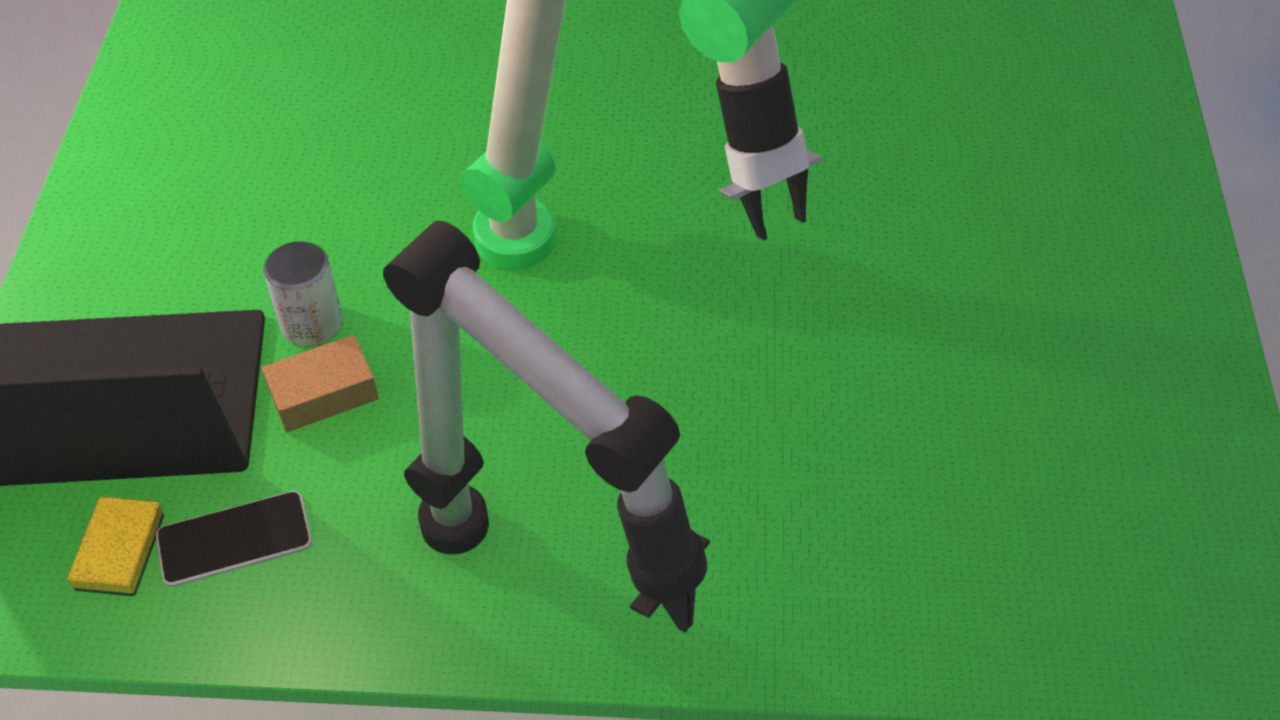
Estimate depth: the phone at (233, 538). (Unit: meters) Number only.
1.60
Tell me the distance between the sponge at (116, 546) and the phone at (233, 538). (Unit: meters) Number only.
0.12
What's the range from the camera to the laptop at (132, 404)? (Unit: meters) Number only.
1.52
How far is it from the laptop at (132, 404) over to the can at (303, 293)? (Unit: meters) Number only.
0.25
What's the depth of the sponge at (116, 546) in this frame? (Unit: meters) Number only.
1.58
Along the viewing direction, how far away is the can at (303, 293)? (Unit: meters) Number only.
1.70
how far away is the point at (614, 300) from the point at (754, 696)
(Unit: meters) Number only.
0.54
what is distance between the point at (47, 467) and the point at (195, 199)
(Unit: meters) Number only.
0.45
